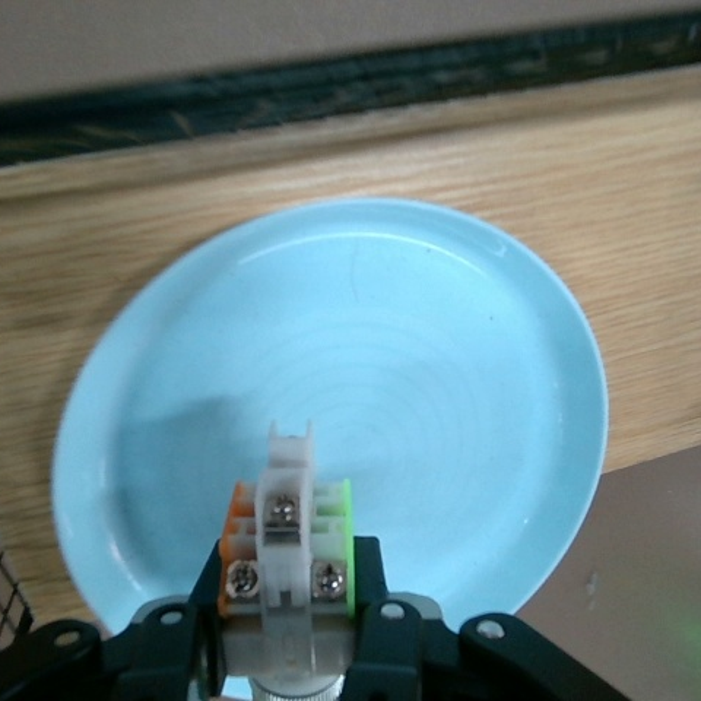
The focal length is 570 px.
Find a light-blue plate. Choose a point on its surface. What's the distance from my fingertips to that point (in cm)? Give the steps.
Where the fingertips would meet: at (297, 571), depth ≈ 16.4 cm
Light-blue plate: at (395, 324), depth ≈ 19.1 cm
Ahead = object depth − fingertip depth = 19.1 − 16.4 = 2.7 cm
Right of the fingertips ≈ 3.1 cm
Down from the fingertips ≈ -7.3 cm
Straight-line distance = √(ahead² + right² + down²) = √(2.7² + 3.1² + (-7.3)²) = 8.4 cm
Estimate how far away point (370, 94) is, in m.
0.164
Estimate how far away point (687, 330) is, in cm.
22.3
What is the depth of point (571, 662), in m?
0.099
